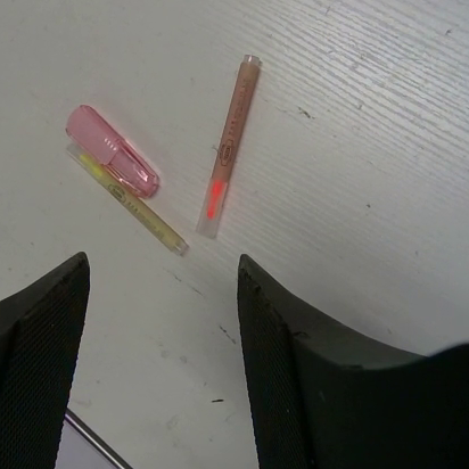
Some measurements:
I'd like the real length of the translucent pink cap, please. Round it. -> 9cm
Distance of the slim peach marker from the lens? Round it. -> 30cm
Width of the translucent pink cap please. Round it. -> 2cm
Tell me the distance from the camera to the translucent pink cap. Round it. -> 33cm
